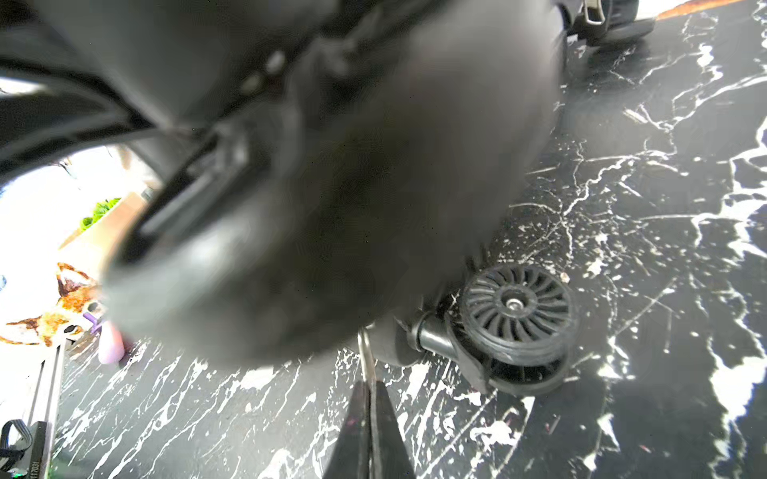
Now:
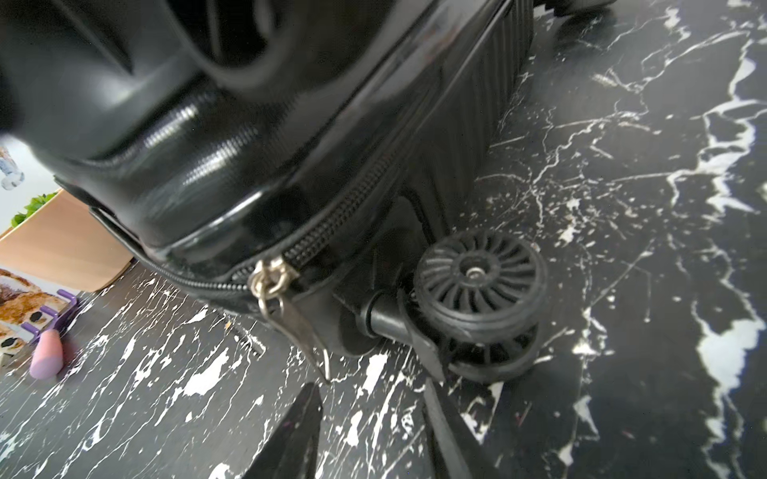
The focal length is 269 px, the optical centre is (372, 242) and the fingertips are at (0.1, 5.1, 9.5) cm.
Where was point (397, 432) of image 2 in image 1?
[439, 433]
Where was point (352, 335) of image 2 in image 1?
[403, 349]
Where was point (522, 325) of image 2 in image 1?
[557, 353]
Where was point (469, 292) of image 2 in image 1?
[510, 321]
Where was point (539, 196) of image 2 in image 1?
[569, 229]
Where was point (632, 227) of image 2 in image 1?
[656, 264]
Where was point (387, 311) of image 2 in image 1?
[435, 331]
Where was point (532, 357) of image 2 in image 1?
[562, 377]
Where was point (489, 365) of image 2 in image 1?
[525, 382]
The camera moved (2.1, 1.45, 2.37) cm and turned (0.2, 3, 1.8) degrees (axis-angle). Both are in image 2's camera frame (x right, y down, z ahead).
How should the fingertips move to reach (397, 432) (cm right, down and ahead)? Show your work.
Same point in image 1: (439, 433)
Lens distortion: small
Corrected for the turn = (439, 433) rotated by (-0.2, -3, -1.8) degrees = (430, 430)
Disparity in x = 430 − 397 = 33 px
Pixels from centre = 430 − 372 = 58 px
Depth = (focal length × move right − pixels from centre × move ahead) / disparity = (269 × 2.1 − 58 × 2.37) / 33 = (564.9 − 137.46) / 33 = 427.44 / 33 = 13.0 cm
Right of the camera ≈ 1.2 cm
Down from the camera ≈ 8.5 cm
Offset = (right, down, depth) − fingertips = (1.2, 8.5, 13.0) − (0.1, 5.1, 9.5) = (1.1, 3.4, 3.5) cm
Between the fingers? no
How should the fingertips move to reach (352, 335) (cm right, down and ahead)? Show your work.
Same point in image 1: (403, 349)
Lens distortion: small
Corrected for the turn = (403, 349) rotated by (-0.2, -3, -1.8) degrees = (392, 349)
Disparity in x = 392 − 352 = 40 px
Pixels from centre = 392 − 372 = 20 px
Depth = (focal length × move right − pixels from centre × move ahead) / disparity = (269 × 2.1 − 20 × 2.37) / 40 = (564.9 − 47.4) / 40 = 517.5 / 40 = 12.9 cm
Right of the camera ≈ -1.0 cm
Down from the camera ≈ 4.2 cm
Offset = (right, down, depth) − fingertips = (-1.0, 4.2, 12.9) − (0.1, 5.1, 9.5) = (-1.1, -0.9, 3.4) cm
Between the fingers? no
